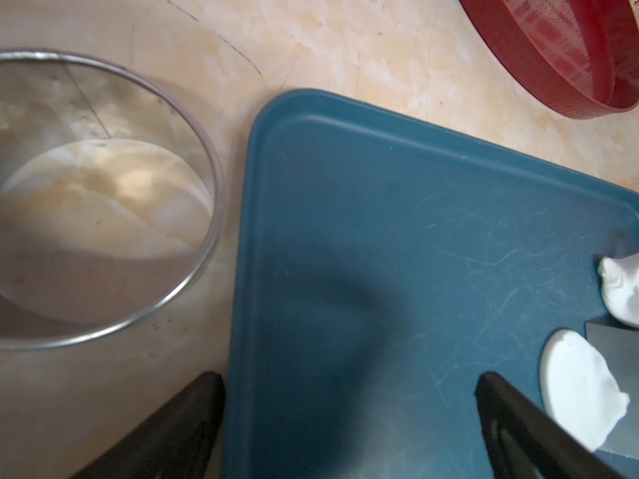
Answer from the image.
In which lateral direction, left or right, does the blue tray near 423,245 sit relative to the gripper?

right

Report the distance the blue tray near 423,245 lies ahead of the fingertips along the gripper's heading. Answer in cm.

approximately 6.3 centimetres

